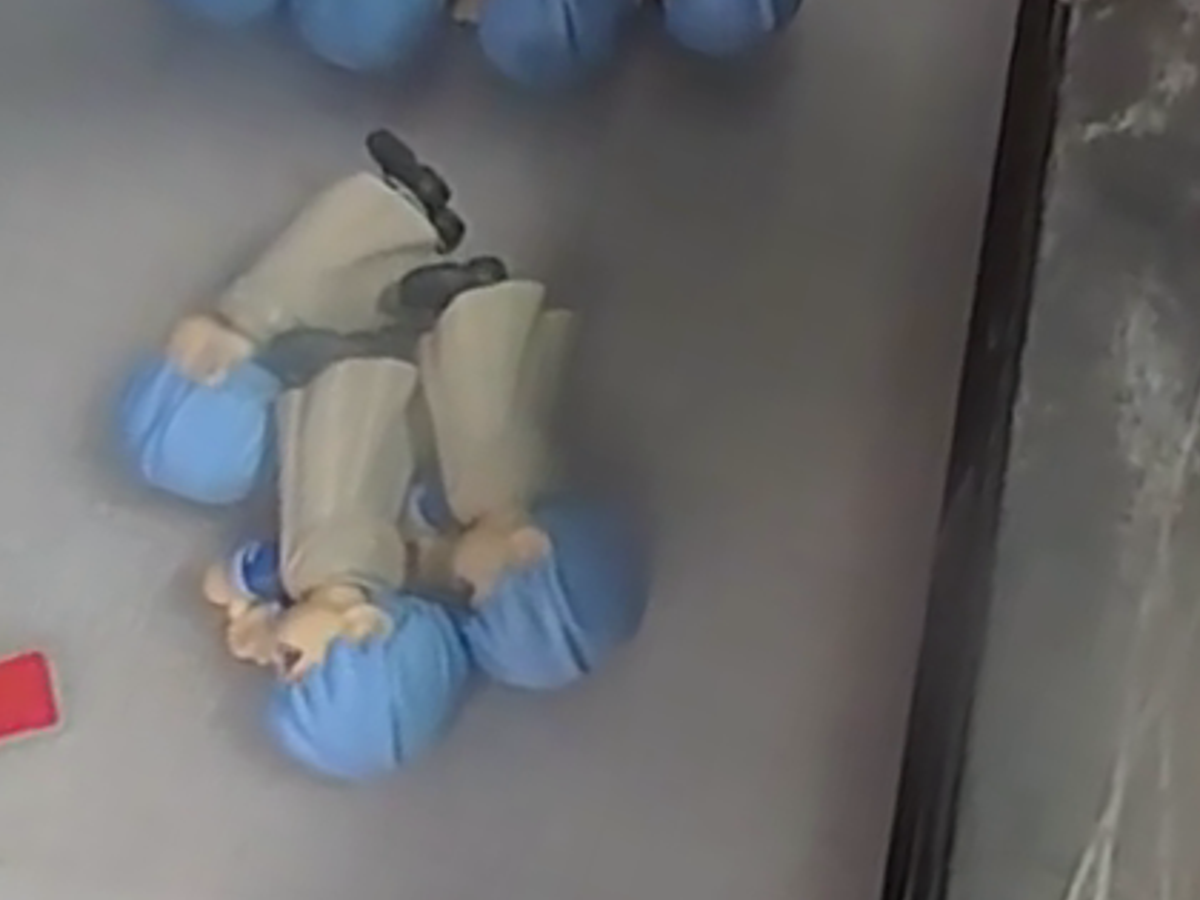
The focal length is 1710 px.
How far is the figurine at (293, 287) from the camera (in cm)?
26.8
